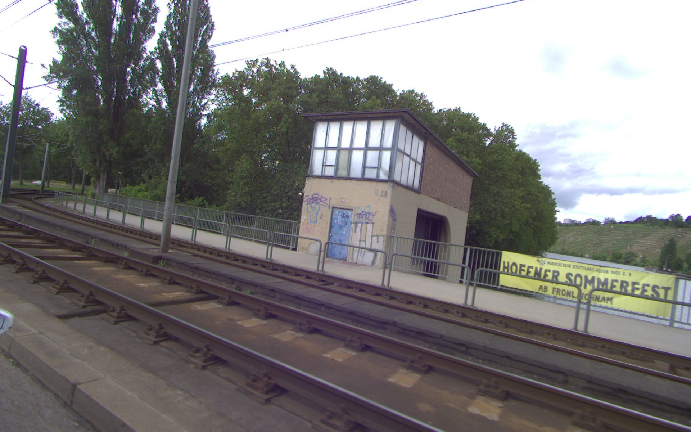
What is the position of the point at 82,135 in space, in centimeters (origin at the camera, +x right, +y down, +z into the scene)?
(-2550, -831, 3421)

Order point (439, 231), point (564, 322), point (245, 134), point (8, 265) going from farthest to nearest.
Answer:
point (245, 134) > point (439, 231) > point (564, 322) > point (8, 265)

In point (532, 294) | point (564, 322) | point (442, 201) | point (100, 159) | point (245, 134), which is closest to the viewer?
point (564, 322)

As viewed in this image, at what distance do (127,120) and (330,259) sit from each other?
32529 mm

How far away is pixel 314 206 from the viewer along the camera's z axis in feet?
47.5

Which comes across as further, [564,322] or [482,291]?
[482,291]

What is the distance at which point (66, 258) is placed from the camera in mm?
6337

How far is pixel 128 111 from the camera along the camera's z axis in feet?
117

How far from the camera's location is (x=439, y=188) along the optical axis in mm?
17326

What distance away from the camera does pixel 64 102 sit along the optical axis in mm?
36602

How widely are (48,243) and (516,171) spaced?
58579 mm

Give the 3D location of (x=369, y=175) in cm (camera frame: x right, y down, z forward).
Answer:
(82, -180, 1335)

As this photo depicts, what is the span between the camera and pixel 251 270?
25.4 feet

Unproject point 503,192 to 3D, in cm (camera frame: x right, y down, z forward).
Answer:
(2392, -490, 5442)

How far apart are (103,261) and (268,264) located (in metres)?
3.77

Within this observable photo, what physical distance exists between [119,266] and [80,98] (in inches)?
1419

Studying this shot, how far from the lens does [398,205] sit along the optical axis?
43.8ft

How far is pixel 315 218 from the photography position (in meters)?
14.4

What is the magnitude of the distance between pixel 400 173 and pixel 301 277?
23.1ft

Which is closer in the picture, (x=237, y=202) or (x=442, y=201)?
(x=442, y=201)

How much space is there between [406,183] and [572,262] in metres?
6.40

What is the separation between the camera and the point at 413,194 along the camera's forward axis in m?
14.5

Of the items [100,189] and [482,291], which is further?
[100,189]
